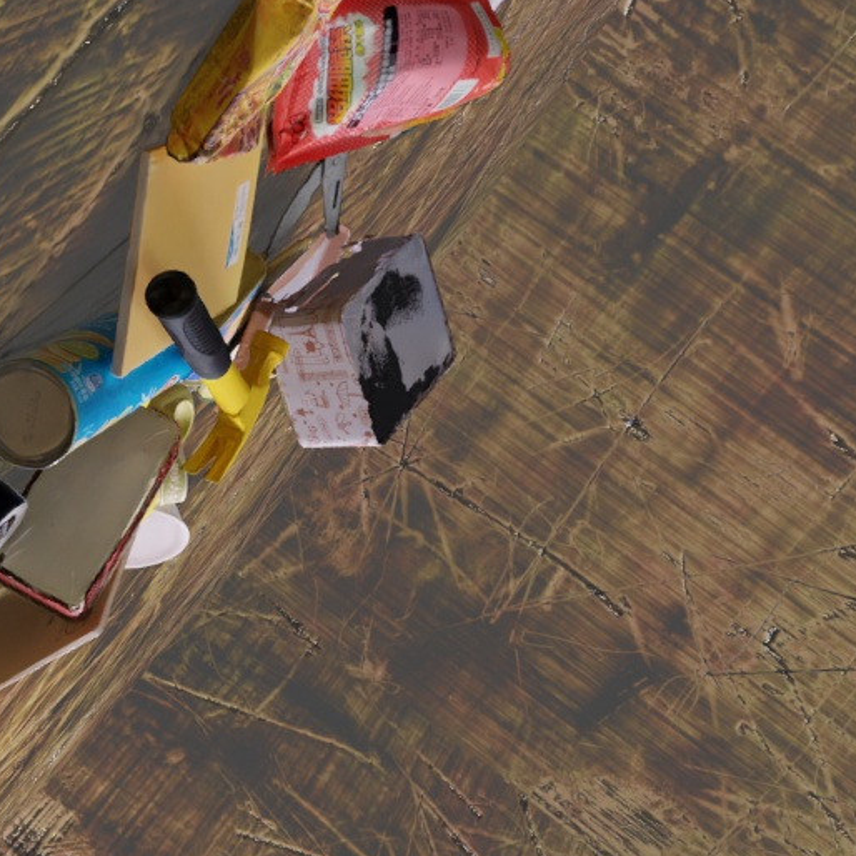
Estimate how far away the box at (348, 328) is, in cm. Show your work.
Endpoints: (362, 239), (362, 447)
Physical size: about 17.9 cm
Size in pixels = 447 - 239 = 208 px
Focal length: about 1530 px
Distance from the camera = focal length * physical size / size in pixels = 1530 * 17.9 / 208 = 131.7 cm
